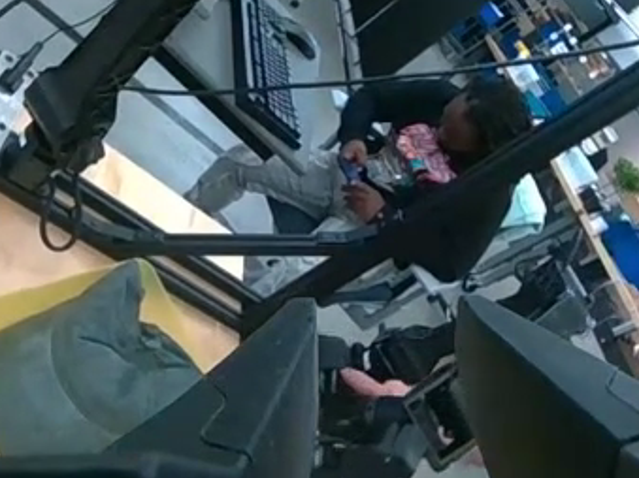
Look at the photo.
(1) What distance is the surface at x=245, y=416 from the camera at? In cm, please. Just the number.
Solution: 6.6
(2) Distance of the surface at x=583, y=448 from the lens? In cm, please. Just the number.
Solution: 6.4
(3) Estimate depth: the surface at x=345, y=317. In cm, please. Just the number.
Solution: 219.1
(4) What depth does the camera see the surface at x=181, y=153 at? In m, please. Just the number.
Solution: 2.435
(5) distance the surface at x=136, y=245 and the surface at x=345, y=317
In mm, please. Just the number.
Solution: 1510
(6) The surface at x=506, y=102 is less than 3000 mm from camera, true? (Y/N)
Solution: Y
